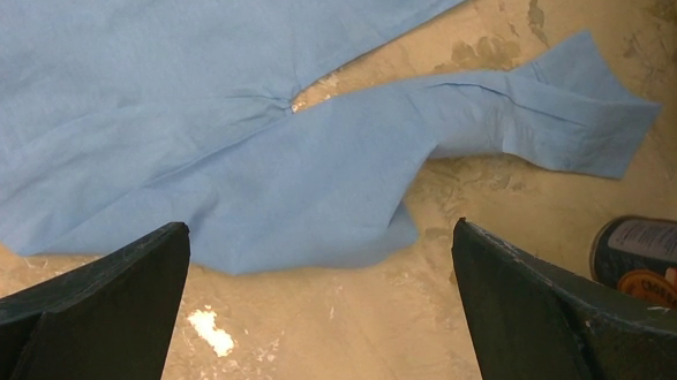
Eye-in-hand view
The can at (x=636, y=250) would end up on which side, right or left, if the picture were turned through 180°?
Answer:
left
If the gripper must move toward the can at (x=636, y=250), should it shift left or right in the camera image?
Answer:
right
